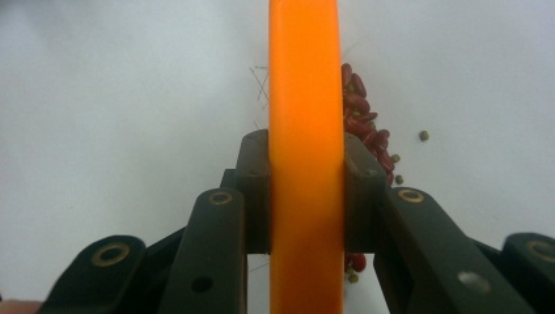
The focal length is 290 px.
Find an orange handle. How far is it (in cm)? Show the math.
Pixel: (305, 75)
Opposite edges: (270, 157), (343, 156)
Size in pixels = sqrt((343 - 270)**2 + (157 - 156)**2) = 73 px
Real size ~ 2.1 cm
Depth = focal length * real size / size in pixels = 290 * 2.1 / 73 = 8.3 cm
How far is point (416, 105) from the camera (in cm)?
16.2
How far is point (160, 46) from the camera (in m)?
0.192
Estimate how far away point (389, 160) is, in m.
0.158
